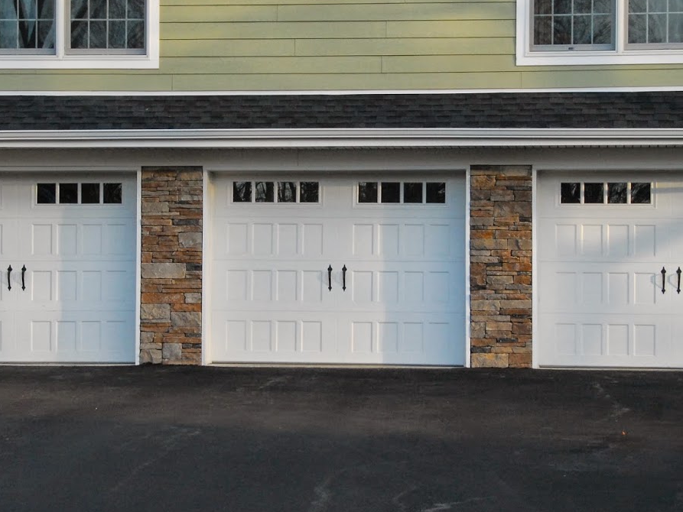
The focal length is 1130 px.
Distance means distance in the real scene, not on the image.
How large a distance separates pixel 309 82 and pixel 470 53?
1840 millimetres

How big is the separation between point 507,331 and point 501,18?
348cm

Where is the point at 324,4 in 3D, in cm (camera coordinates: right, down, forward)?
(-19, -286, 1265)

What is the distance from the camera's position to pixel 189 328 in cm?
1264

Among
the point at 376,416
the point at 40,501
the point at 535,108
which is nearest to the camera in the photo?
the point at 40,501

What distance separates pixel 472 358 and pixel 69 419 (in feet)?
15.7

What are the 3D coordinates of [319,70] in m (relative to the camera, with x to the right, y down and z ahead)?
(-0.25, -2.10, 12.65)

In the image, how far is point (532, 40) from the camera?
1252 centimetres

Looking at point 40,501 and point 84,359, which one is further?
point 84,359

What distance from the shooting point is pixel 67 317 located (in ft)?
42.3

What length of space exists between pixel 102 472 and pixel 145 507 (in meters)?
0.94

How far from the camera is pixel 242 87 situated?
1270 cm

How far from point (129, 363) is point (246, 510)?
6433 millimetres

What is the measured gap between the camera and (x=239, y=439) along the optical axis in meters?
8.65

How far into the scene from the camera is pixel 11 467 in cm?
767

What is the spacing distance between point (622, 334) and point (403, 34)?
13.6ft

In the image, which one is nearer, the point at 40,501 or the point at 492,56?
the point at 40,501

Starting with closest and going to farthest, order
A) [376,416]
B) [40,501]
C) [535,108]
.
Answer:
[40,501] < [376,416] < [535,108]

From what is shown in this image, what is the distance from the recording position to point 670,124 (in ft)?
39.0

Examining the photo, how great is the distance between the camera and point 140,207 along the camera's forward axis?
12618 mm

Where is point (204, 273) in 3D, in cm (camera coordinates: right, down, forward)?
(-154, 20, 1264)

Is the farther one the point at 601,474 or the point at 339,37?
the point at 339,37

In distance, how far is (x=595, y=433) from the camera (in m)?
9.00
